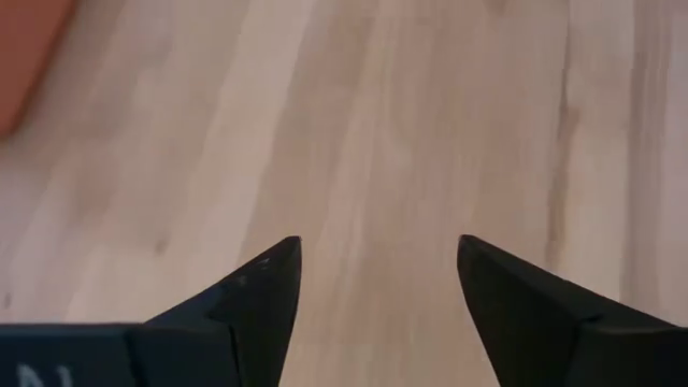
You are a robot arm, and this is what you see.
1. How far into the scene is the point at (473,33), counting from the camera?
~0.255 m.
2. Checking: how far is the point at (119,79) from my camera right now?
~0.250 m.
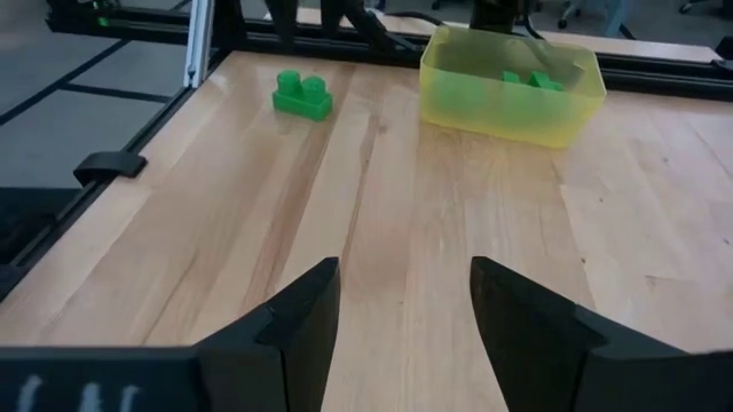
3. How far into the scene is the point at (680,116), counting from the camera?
~0.444 m.
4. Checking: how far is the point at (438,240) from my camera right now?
~0.303 m.
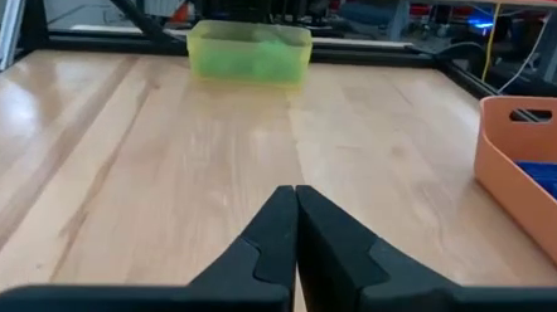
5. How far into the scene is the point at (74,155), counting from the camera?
~0.394 m.
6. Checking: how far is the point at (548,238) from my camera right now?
~0.327 m.
